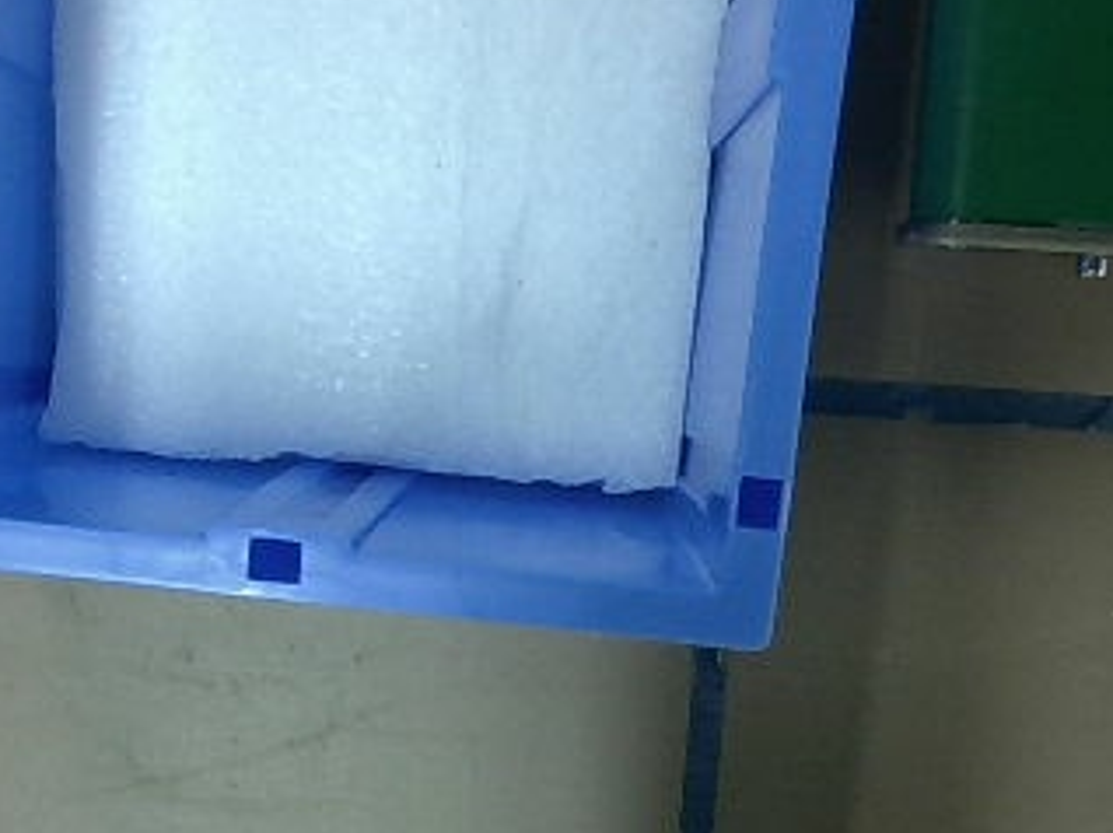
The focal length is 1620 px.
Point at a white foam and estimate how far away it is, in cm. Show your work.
Location: (390, 50)
Edge pixels: (59, 98), (704, 148)
Size in pixels = √((704 − 59)² + (148 − 98)²) = 647 px
Real size ≈ 16.1 cm
Distance from the camera = focal length × real size / size in pixels = 1620 × 16.1 / 647 = 40.3 cm
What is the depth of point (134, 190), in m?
0.41
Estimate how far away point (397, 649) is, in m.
0.47
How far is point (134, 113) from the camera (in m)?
0.41
